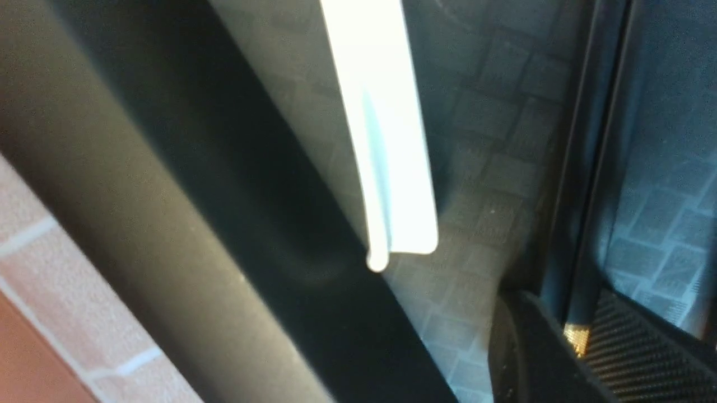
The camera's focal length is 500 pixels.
### Calculate the distance from point (353,76) to the chopsticks seen at (588,168).
4.9 cm

### Can you measure the tray floor seen at (476,224) to point (321,116)?
4.2 cm

### How far is the tray floor seen at (476,224) from me, looking through this camera?
11.3 cm

### What's the distance to point (437,252) from the camera position?
11.7 cm

### Which is the far one, point (321,116) or point (380,32)?
Point (321,116)

### What distance is the chopsticks seen at (588,168) from the camera at?
10.0 cm

